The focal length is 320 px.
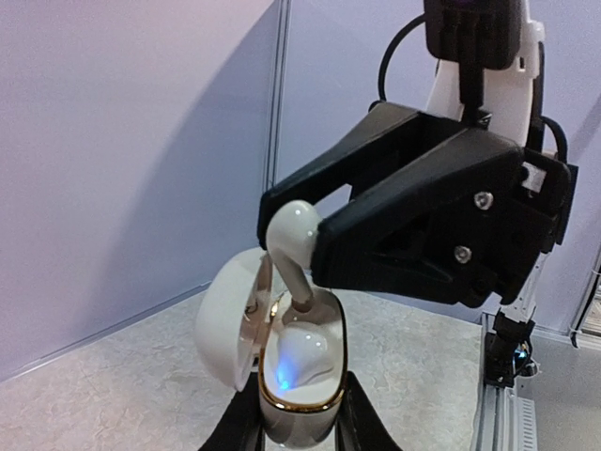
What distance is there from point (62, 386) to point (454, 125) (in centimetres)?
64.6

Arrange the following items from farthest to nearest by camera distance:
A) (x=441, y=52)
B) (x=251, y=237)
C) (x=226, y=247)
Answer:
(x=251, y=237) → (x=226, y=247) → (x=441, y=52)

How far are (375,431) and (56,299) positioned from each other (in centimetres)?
66.1

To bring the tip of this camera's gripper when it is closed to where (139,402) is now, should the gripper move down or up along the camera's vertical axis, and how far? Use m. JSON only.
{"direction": "down", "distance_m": 0.246}

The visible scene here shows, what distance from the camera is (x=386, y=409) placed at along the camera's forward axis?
467mm

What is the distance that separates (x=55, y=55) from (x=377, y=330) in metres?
0.875

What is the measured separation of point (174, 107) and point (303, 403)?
2.390 ft

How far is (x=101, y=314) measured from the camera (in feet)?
1.940

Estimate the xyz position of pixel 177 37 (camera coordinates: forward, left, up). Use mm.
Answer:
(611, 275, 418)

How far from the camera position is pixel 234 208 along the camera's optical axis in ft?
3.055

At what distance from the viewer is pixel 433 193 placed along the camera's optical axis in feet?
0.265

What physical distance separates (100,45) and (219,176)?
465 millimetres

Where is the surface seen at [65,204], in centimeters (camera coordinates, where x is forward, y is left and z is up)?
(48.7, 43.3, 3.1)

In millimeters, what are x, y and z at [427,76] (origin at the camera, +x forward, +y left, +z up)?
(737, -342, 380)

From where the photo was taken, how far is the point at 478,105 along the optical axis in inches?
4.35

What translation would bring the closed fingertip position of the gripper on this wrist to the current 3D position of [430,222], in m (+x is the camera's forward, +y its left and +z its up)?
(0.015, -0.047, 0.052)

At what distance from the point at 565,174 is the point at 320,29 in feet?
3.134

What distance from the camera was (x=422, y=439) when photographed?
397 millimetres

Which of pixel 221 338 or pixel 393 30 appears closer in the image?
pixel 221 338

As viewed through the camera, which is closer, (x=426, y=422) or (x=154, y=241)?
(x=426, y=422)

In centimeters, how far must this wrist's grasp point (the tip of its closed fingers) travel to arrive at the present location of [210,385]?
49.0

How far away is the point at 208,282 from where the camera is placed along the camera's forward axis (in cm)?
88.8

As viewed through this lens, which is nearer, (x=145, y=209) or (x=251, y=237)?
(x=145, y=209)

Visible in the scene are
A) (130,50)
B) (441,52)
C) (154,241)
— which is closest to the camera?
(441,52)

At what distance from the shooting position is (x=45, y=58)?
38.1 cm

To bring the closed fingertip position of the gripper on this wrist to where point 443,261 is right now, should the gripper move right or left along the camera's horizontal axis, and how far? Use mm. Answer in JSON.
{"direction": "right", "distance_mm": 53}

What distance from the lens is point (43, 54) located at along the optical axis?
0.376 m
